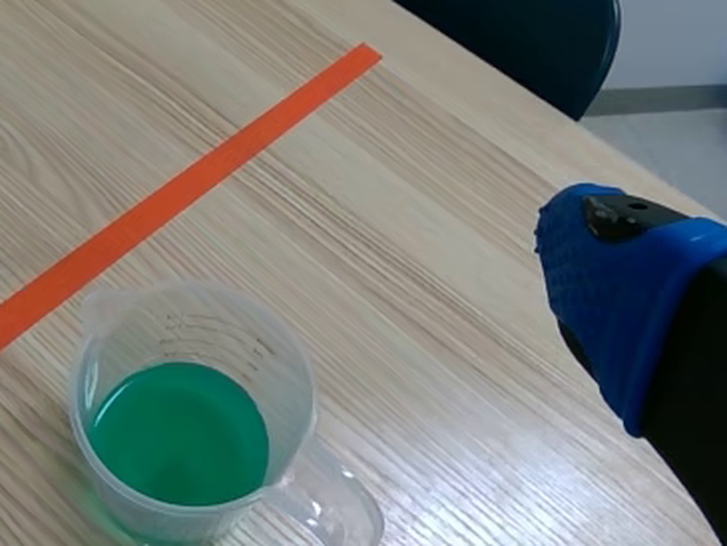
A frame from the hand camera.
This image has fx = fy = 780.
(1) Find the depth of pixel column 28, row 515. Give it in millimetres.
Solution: 327
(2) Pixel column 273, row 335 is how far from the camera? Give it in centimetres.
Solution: 32.2
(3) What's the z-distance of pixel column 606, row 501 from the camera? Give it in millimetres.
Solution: 414
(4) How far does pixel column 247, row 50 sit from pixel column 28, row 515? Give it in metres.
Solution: 0.325
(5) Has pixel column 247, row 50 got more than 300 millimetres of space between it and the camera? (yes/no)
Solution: yes
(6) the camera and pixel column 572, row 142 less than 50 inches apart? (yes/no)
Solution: yes
